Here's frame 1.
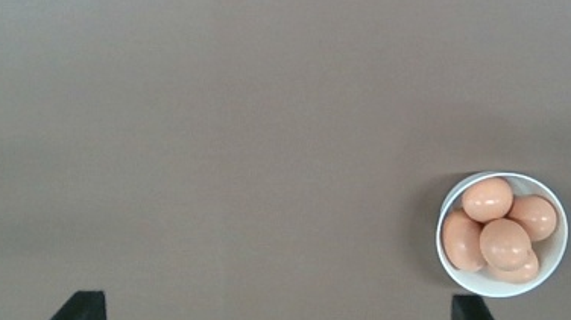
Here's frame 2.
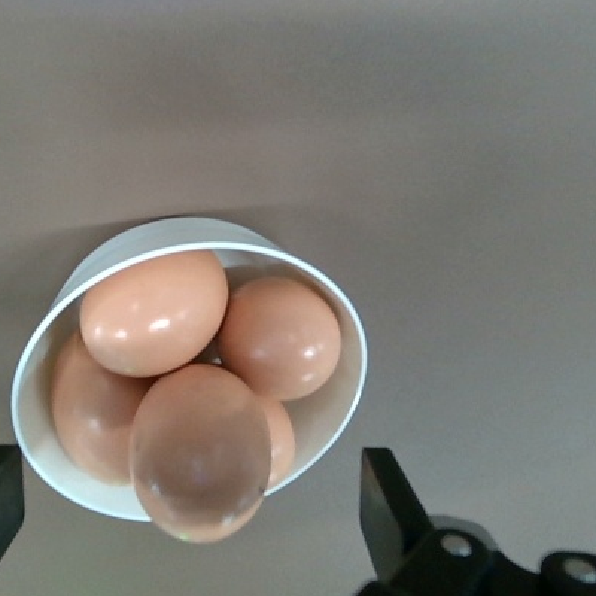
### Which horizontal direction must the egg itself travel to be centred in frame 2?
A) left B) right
B

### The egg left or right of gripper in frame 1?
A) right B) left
A

